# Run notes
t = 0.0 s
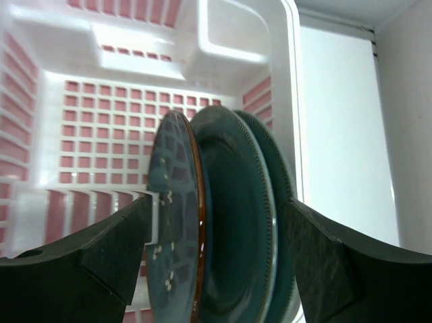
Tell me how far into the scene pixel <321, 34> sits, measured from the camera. 21.0 inches.
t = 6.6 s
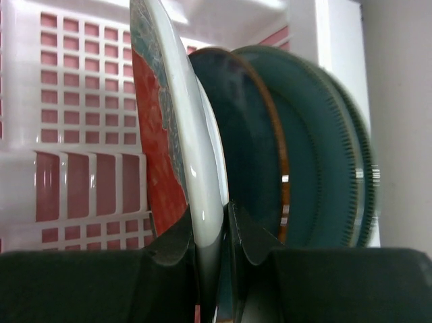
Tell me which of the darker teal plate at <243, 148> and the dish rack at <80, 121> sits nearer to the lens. The darker teal plate.
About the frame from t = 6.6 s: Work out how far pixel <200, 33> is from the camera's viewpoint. 13.4 inches.
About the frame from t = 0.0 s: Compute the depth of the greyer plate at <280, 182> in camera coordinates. 7.1 inches.
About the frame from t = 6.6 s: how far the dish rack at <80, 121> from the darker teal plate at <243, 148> 8.1 inches.
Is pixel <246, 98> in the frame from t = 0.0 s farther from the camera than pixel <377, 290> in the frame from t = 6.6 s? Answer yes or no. Yes.
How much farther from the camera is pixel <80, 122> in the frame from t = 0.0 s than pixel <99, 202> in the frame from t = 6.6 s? 3.7 inches.
